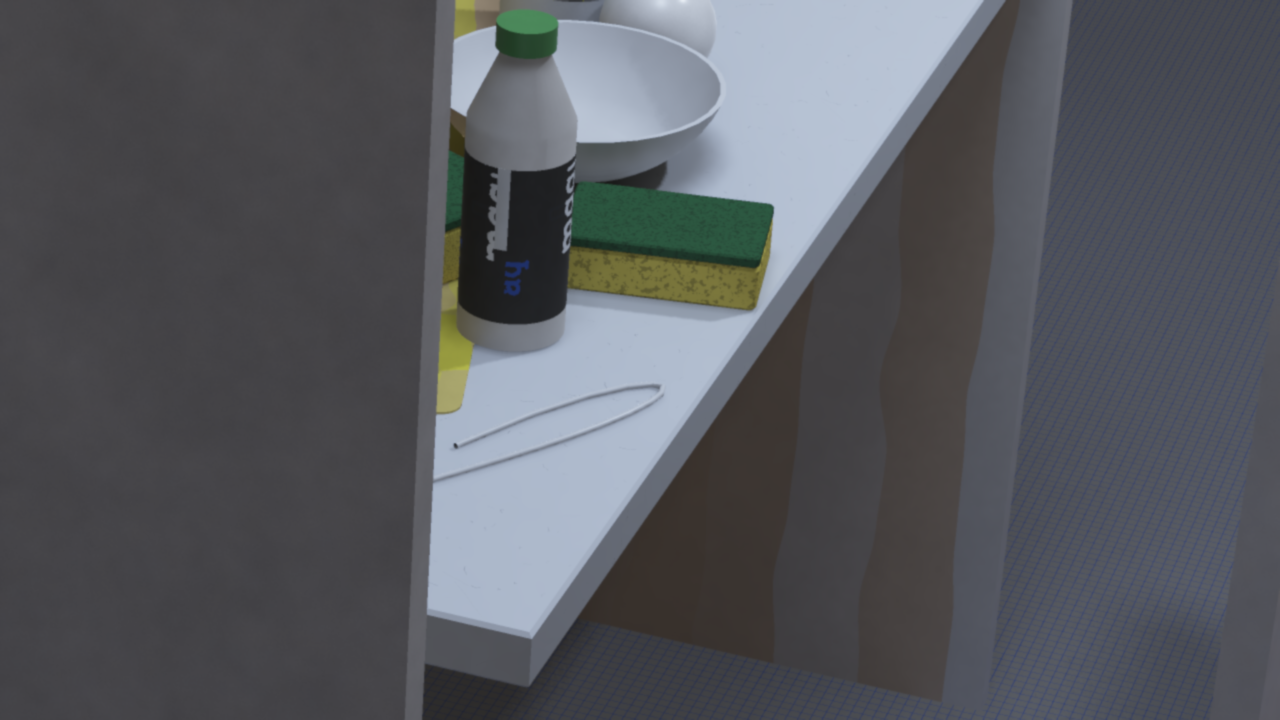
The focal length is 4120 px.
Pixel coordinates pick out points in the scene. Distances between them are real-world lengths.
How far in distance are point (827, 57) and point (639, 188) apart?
28.2 cm

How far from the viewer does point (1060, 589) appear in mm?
3123

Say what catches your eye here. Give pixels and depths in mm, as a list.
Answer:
- bottle (517, 193): 1999 mm

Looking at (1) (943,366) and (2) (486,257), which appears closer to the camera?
(2) (486,257)

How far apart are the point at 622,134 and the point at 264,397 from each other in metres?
0.720

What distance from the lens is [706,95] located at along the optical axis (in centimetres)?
224.8

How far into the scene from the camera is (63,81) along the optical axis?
1.540 meters

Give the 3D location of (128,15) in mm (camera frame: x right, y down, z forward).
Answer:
(-188, -127, 1518)

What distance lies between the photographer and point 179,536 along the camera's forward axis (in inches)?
63.49

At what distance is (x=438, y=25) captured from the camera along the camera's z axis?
1482mm

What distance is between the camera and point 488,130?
1990 mm

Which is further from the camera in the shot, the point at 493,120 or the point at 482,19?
the point at 482,19

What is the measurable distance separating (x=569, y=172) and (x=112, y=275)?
1.558 ft

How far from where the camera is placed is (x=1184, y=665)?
3.037 m

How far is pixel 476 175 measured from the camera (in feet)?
6.577

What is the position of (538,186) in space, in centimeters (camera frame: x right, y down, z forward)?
(-4.9, -8.4, 199.9)

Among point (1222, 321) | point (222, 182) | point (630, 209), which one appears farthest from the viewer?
point (1222, 321)

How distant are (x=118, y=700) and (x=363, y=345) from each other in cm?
20.9
